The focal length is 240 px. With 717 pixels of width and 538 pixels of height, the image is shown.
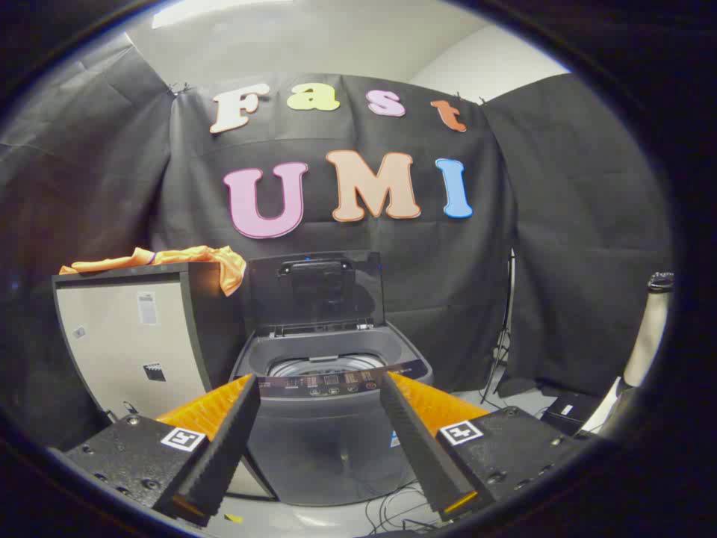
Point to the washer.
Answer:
(328,418)

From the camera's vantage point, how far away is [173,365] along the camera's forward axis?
0.983 ft

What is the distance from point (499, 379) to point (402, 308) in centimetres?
78.2

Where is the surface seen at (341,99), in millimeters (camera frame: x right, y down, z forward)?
(-33, -833, 800)

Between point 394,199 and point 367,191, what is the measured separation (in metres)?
0.102

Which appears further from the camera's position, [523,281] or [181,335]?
[523,281]

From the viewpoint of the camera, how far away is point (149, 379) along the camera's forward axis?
0.289m

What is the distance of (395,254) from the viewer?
2.857 feet

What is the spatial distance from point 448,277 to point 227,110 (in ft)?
3.964

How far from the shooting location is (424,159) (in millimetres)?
879

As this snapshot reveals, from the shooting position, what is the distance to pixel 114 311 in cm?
26.8

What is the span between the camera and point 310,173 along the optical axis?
2.589 ft

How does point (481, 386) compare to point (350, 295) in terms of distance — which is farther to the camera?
point (481, 386)

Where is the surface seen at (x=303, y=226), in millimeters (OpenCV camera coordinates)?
(-182, -165, 799)

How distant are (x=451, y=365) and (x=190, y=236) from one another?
1.223 m

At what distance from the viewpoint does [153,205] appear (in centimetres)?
67.8

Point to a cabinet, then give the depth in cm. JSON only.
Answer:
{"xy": [137, 340], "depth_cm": 28.3}

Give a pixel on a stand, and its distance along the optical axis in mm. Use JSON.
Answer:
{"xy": [502, 336], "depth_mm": 987}

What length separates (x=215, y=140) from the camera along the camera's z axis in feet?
2.371
